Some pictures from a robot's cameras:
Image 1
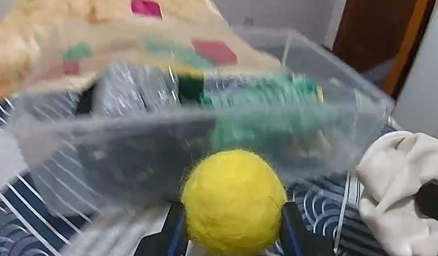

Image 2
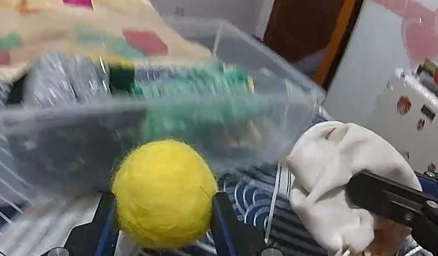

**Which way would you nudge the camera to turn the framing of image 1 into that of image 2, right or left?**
right

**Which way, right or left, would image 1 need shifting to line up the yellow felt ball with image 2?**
left

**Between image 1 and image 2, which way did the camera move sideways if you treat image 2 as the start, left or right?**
left

